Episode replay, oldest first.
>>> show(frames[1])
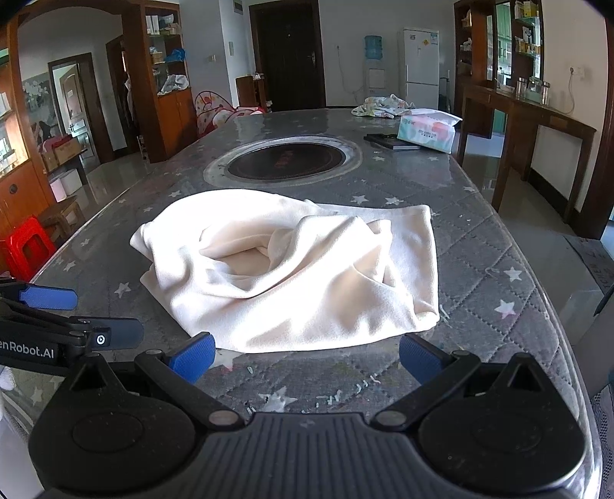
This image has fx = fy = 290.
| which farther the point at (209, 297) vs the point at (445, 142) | point at (445, 142) |
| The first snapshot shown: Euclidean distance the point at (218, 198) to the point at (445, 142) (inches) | 18.6 |
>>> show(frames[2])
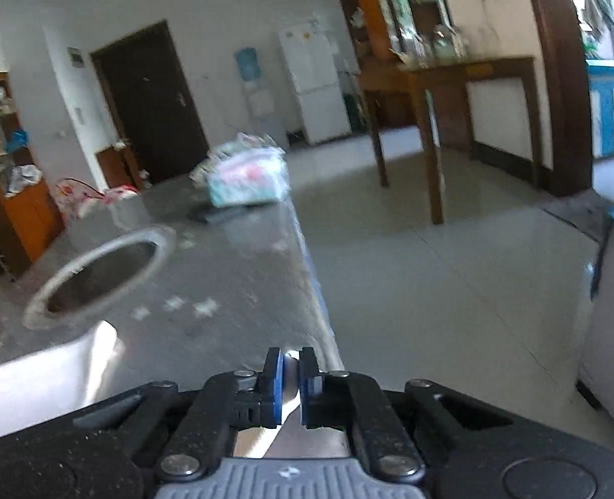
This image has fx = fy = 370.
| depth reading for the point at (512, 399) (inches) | 33.9 |
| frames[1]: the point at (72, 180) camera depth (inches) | 107.2 |
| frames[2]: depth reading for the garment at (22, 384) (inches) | 12.1 |
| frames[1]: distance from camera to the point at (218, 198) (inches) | 10.8 |
